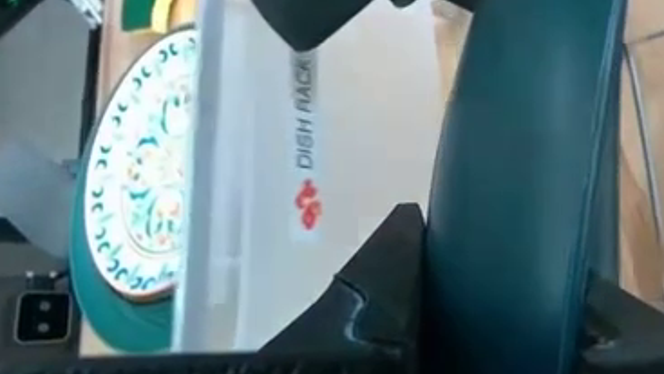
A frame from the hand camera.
Say how much deeper the spot at pixel 447,51 sits than the spot at pixel 353,266. (in millimeters) Spell it out. Two hundred sixty-two millimetres
Compute the depth of the spot at pixel 138,261 in camera coordinates. (in millimeters) Spell it out. Four hundred sixty-one millimetres
the spot at pixel 623,241 further than 200 millimetres from cam
Answer yes or no. Yes
Which of the spot at pixel 400,291 and the spot at pixel 67,340 is the camera farther from? The spot at pixel 67,340
Give me the range from the camera to the spot at pixel 160,150. (in millimeters) Spell it out. Four hundred seventy-nine millimetres
Estimate how far the spot at pixel 160,150 lies from the spot at pixel 400,291 in the physical scene. (in millimeters) Spell it out. Four hundred thirty-two millimetres
